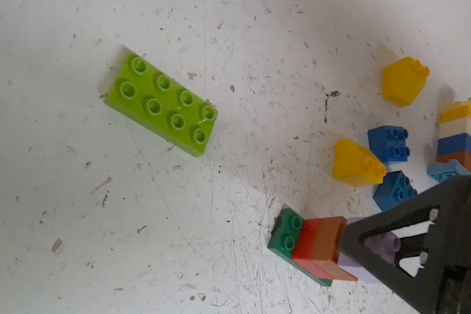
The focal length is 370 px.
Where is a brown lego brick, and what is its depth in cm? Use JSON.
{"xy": [464, 157], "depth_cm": 39.2}
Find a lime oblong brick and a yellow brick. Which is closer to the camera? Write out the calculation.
Lime oblong brick: at (150, 97), depth: about 21.5 cm
Yellow brick: at (358, 168), depth: about 30.1 cm
Depths: 21.5 < 30.1
Closer: lime oblong brick
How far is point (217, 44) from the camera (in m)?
0.258
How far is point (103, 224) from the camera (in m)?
0.203
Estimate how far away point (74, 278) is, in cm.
19.3
